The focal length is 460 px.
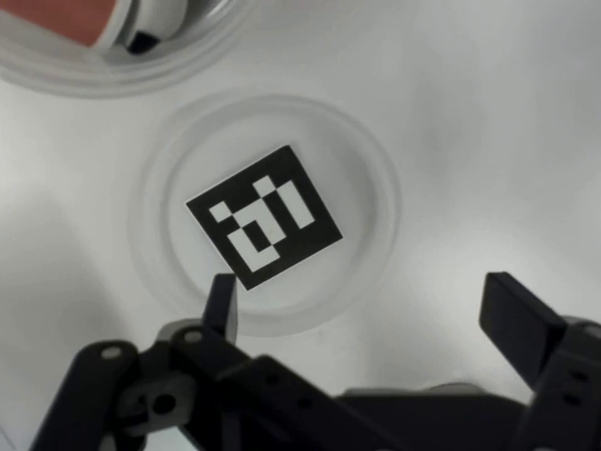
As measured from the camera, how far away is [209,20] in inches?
4.74

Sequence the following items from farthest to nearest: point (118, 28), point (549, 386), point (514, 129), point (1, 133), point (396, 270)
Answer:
point (396, 270), point (514, 129), point (1, 133), point (118, 28), point (549, 386)

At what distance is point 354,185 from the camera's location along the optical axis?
0.220 meters

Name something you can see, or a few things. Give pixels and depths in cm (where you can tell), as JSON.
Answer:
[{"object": "clear bowl", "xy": [121, 79]}, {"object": "white table", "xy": [496, 157], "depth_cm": 22.3}, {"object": "lid", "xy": [277, 213], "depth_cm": 22.0}]

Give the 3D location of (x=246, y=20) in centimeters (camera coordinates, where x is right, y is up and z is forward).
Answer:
(-1.4, 5.4, 12.1)

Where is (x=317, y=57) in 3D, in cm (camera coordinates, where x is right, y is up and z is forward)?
(0.7, 7.1, 19.6)

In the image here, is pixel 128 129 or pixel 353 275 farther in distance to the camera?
pixel 353 275

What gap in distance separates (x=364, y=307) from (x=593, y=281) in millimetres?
126

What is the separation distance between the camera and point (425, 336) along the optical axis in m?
0.260

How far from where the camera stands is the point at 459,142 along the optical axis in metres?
0.218

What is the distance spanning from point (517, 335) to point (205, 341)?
0.092m

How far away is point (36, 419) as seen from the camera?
24.9cm

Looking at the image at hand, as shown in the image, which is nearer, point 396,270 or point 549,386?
point 549,386

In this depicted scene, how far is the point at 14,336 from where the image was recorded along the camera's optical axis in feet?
0.747

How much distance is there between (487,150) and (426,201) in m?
0.036

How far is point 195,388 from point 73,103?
0.140 metres

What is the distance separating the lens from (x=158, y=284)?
0.227 meters

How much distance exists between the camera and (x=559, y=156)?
0.227 meters
